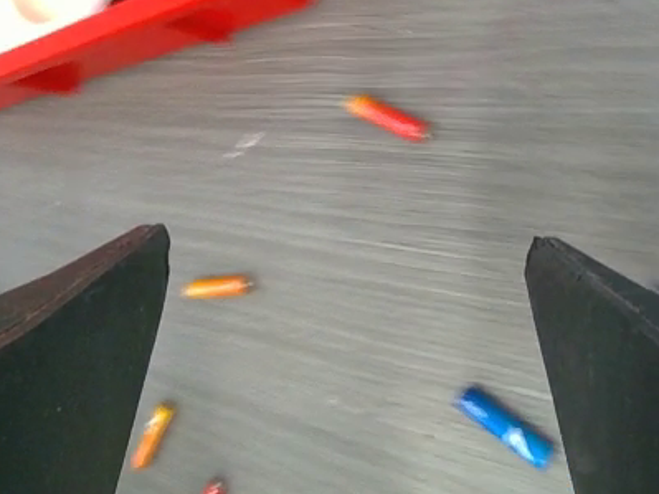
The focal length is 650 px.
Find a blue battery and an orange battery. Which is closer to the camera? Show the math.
Blue battery: at (474, 402), depth ≈ 27.4 cm
Orange battery: at (159, 425), depth ≈ 37.3 cm
Comparison: 27.4 < 37.3
Closer to the camera: blue battery
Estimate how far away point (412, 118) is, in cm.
30.4
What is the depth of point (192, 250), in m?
0.38
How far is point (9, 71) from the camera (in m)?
0.37
